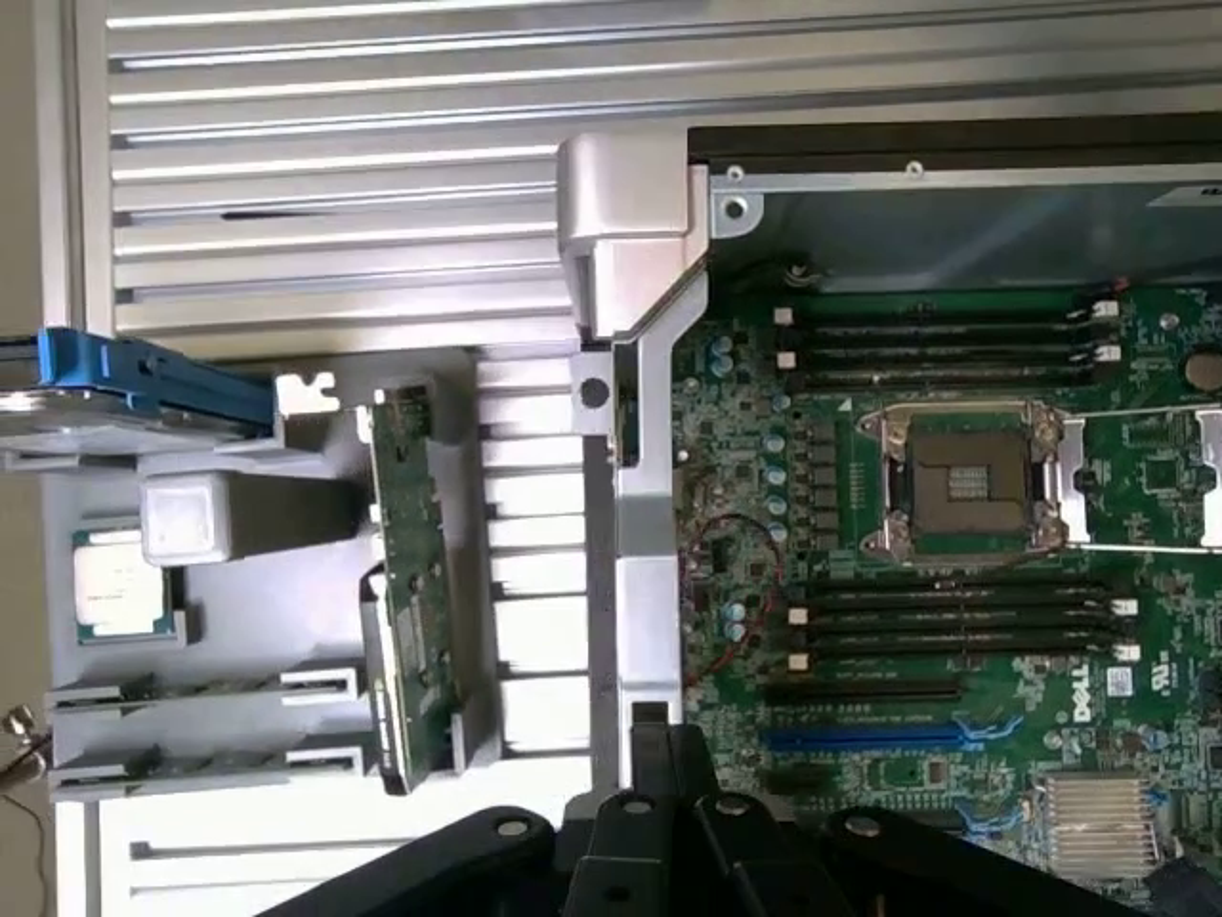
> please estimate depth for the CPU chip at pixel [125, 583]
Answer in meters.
0.354 m
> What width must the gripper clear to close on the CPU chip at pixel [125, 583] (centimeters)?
4.6 cm
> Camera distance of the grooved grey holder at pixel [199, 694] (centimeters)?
35.7 cm
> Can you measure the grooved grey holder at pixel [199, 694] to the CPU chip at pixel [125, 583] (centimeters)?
6.4 cm
